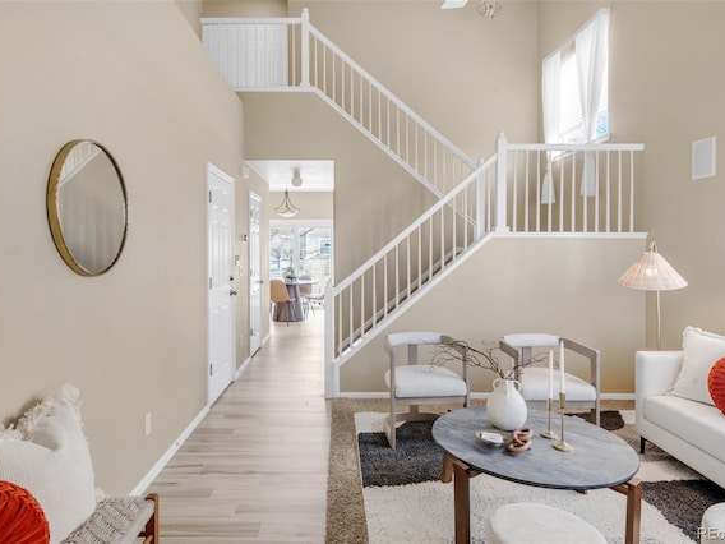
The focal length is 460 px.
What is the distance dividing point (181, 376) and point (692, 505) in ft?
11.0

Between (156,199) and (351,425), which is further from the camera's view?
(351,425)

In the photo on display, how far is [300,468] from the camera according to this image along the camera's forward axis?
10.1ft

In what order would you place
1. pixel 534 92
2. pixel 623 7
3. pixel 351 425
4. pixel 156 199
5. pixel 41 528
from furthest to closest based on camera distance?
pixel 534 92 → pixel 623 7 → pixel 351 425 → pixel 156 199 → pixel 41 528

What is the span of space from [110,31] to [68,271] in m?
1.31

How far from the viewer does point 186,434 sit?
3584mm

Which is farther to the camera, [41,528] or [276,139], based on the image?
[276,139]

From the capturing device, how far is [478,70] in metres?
6.57

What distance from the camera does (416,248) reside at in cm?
582

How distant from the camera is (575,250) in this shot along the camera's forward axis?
4.42 m

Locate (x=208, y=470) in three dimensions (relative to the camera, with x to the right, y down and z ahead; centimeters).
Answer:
(-100, 129, 304)

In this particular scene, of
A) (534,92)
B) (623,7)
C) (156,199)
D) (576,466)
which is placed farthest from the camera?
(534,92)

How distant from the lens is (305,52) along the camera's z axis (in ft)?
17.7

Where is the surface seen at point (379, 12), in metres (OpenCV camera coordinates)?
(0.24, -3.63, 6.49)

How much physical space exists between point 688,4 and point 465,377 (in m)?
3.60

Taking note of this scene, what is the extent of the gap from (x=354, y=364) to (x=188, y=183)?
220cm

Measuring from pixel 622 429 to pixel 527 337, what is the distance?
1000 millimetres

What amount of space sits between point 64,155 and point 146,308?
1.17m

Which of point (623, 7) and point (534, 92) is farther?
point (534, 92)

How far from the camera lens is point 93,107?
2.31 m

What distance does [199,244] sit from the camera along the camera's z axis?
396 centimetres

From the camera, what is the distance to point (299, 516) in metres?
2.51

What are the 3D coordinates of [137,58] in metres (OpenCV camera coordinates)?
(-1.34, -1.27, 2.79)
